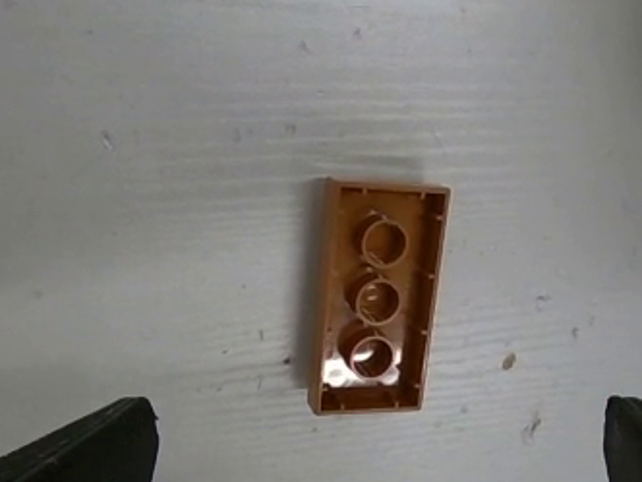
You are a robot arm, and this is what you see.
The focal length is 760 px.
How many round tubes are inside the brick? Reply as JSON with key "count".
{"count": 3}
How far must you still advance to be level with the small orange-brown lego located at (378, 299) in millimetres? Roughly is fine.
56 millimeters.
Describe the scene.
An orange-brown toy brick lies upside down on a pale grey surface with faint streaks and scattered specks. Its hollow underside faces the camera. Dark gripper fingertips show at the lower left and right edges.
